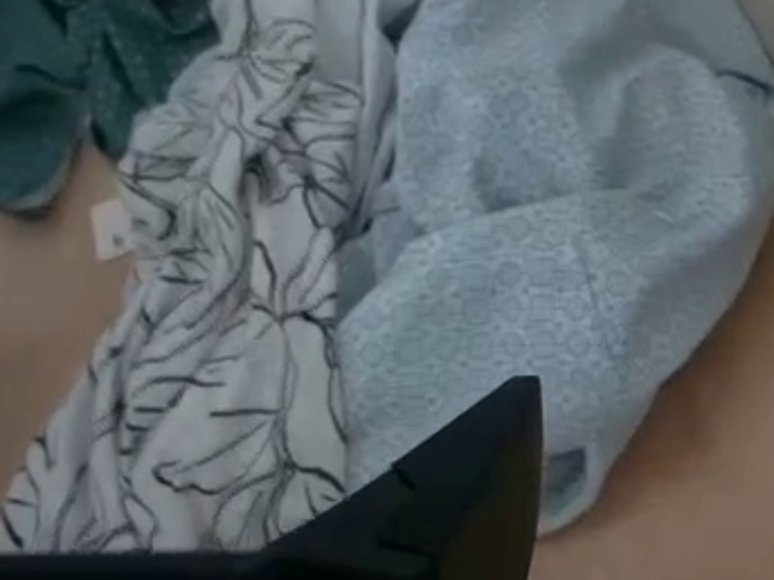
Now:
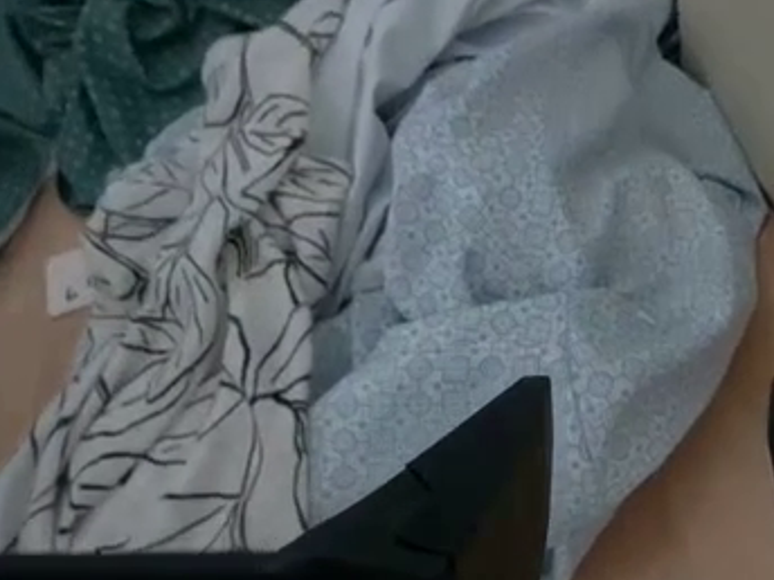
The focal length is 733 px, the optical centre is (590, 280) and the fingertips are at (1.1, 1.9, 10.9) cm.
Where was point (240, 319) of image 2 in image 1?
[265, 244]
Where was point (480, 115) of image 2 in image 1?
[481, 22]
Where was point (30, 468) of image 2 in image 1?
[90, 396]
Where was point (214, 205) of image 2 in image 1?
[231, 135]
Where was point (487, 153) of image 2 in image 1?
[490, 60]
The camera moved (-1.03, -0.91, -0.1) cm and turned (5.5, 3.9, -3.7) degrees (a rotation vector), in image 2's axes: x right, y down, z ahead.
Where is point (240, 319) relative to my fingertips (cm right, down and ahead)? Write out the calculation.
Same point in image 1: (265, 244)
Lens distortion: small
Corrected for the turn = (265, 244) rotated by (-5.5, -3.9, 3.7) degrees = (205, 291)
Disparity in x = 205 - 240 = -35 px
Pixels from centre = 205 - 590 = -385 px
Depth = (focal length * move right - pixels from centre * move ahead) / disparity = (733 * (-1.03) - (-385) * (-0.1)) / (-35) = (-754.99 - 38.5) / (-35) = -793.49 / (-35) = 22.7 cm
Right of the camera = (x - centre x) * depth / focal length = (240 - 590) * 22.7 / 733 = -10.8 cm
Down from the camera = (y - centre y) * depth / focal length = (319 - 280) * 22.7 / 733 = 1.2 cm
Offset = (right, down, depth) - fingertips = (-10.8, 1.2, 22.7) - (1.1, 1.9, 10.9) = (-11.9, -0.7, 11.8) cm
Between the fingers? no
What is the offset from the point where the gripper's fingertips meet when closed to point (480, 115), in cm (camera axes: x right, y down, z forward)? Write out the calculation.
Same point in image 1: (481, 22)
Lens distortion: small
Corrected for the turn = (481, 22) rotated by (-5.5, -3.9, 3.7) degrees = (448, 88)
Disparity in x = 448 - 480 = -32 px
Pixels from centre = 448 - 590 = -142 px
Depth = (focal length * move right - pixels from centre * move ahead) / disparity = (733 * (-1.03) - (-142) * (-0.1)) / (-32) = (-754.99 - 14.2) / (-32) = -769.19 / (-32) = 24.0 cm
Right of the camera = (x - centre x) * depth / focal length = (480 - 590) * 24.0 / 733 = -3.6 cm
Down from the camera = (y - centre y) * depth / focal length = (115 - 280) * 24.0 / 733 = -5.4 cm
Offset = (right, down, depth) - fingertips = (-3.6, -5.4, 24.0) - (1.1, 1.9, 10.9) = (-4.7, -7.3, 13.1) cm
Between the fingers? no
